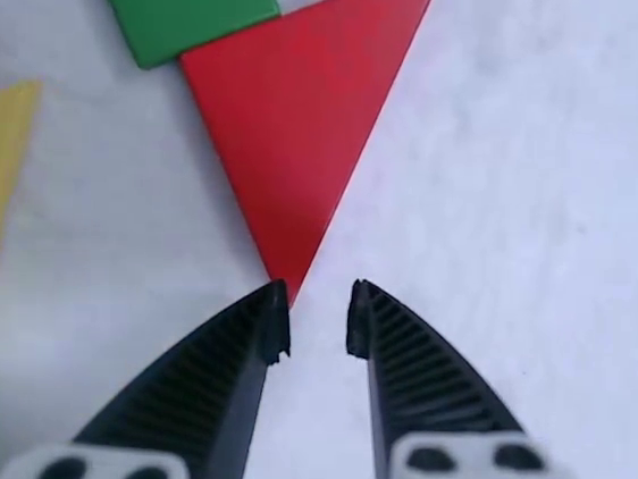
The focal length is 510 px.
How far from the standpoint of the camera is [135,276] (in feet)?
0.428

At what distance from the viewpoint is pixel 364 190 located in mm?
134

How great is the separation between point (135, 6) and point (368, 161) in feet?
0.213

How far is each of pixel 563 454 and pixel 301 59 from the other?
138mm

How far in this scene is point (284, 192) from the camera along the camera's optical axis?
127mm

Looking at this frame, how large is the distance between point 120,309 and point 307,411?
0.189 ft

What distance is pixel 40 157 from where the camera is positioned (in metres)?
0.123

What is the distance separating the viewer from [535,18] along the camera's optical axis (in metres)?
0.130

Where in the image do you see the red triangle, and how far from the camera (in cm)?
(299, 129), 12.5 cm

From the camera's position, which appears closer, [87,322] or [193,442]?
[193,442]

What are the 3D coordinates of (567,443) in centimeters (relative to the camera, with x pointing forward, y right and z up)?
(15.6, 7.5, -6.2)

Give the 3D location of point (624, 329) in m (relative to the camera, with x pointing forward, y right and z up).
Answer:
(0.150, 0.089, -0.026)

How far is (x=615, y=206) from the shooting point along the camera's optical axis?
14.2 centimetres

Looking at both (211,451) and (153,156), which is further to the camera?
(153,156)

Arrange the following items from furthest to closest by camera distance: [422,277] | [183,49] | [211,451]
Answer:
[422,277] > [183,49] > [211,451]

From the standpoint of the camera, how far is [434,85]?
131 mm

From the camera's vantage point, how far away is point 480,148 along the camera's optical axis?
0.442 ft

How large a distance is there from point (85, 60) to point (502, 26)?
0.336 ft
